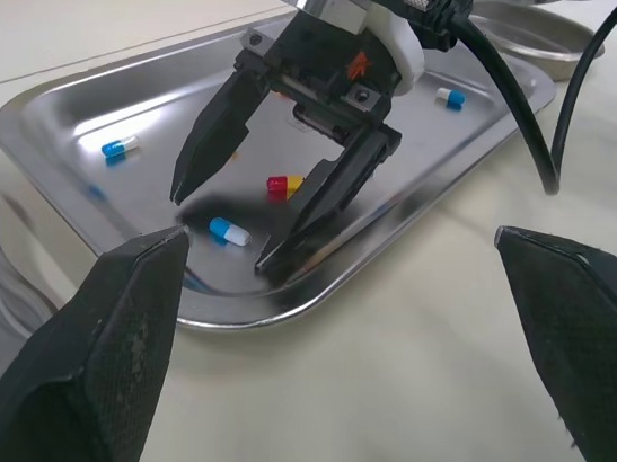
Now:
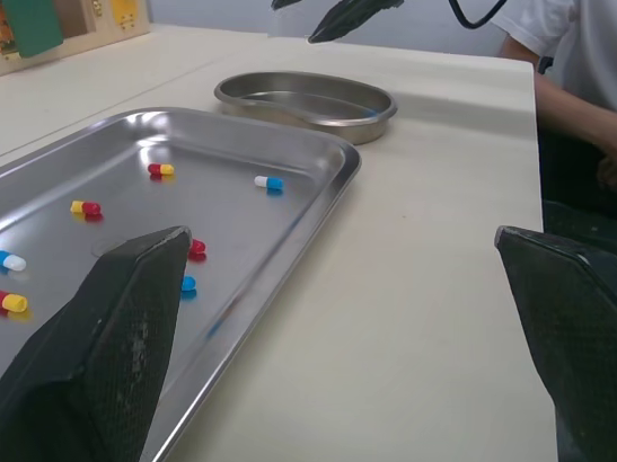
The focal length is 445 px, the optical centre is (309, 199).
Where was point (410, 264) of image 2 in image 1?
[584, 203]
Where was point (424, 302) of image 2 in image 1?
[593, 239]
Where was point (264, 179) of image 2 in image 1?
[447, 92]
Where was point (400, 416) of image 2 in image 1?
hidden
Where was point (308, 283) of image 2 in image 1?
[477, 192]
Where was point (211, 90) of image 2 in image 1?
hidden
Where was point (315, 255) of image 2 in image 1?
[487, 170]
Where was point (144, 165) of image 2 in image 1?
hidden
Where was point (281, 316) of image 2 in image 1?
[448, 211]
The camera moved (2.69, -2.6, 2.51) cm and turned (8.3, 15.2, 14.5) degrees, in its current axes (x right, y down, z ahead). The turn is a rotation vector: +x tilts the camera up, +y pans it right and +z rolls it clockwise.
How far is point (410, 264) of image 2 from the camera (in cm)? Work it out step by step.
In image 1: (584, 203)
Lens distortion: small
With the camera's turn undone = (584, 203) rotated by (-8.3, -15.2, -14.5) degrees = (443, 216)
Shift in y = 216 - 264 = -48 px
Pixels from centre = 216 - 199 = 17 px
Depth = (focal length × move down - pixels from centre × move ahead) / shift = (445 × (-2.6) - 17 × 2.51) / (-48) = (-1157 - 42.67) / (-48) = -1199.67 / (-48) = 25.0 cm
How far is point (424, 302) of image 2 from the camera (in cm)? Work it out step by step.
In image 1: (593, 239)
Lens distortion: small
With the camera's turn undone = (593, 239) rotated by (-8.3, -15.2, -14.5) degrees = (459, 245)
Shift in y = 245 - 302 = -57 px
Pixels from centre = 245 - 199 = 46 px
Depth = (focal length × move down - pixels from centre × move ahead) / shift = (445 × (-2.6) - 46 × 2.51) / (-57) = (-1157 - 115.46) / (-57) = -1272.46 / (-57) = 22.3 cm
